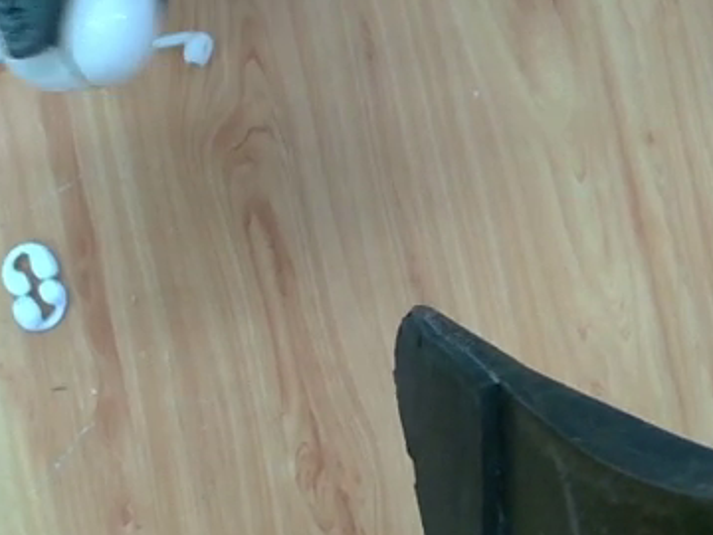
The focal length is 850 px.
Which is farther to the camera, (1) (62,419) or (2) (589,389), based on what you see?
(2) (589,389)

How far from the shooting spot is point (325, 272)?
46.4cm

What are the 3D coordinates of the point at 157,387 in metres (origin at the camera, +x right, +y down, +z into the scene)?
(-0.102, 0.061, 0.429)

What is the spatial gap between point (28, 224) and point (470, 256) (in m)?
0.24

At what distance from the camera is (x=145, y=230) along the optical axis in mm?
430

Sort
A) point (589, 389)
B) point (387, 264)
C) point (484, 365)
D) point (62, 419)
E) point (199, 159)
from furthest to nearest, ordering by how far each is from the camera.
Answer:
point (589, 389) → point (387, 264) → point (199, 159) → point (62, 419) → point (484, 365)

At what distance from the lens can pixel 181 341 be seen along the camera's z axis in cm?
43.4

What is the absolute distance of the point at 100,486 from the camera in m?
0.42

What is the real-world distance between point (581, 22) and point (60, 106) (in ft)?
1.02

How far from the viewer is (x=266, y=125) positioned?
1.496 feet

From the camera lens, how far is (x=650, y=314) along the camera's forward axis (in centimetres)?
53.3

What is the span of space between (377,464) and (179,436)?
10.8 cm

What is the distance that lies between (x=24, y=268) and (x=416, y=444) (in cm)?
31.8

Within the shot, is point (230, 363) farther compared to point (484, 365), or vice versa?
point (230, 363)

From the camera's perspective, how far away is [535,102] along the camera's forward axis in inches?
20.23

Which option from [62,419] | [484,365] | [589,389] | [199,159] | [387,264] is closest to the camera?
[484,365]

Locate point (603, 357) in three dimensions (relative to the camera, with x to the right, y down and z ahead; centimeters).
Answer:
(13.7, 5.0, 52.0)

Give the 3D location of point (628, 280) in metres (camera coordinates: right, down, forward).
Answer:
(0.154, 0.006, 0.529)

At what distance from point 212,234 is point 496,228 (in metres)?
0.16

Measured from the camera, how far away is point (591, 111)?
1.728ft

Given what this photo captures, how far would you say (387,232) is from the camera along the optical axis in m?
0.48

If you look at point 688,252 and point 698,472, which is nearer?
point 698,472

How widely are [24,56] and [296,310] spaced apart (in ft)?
0.97
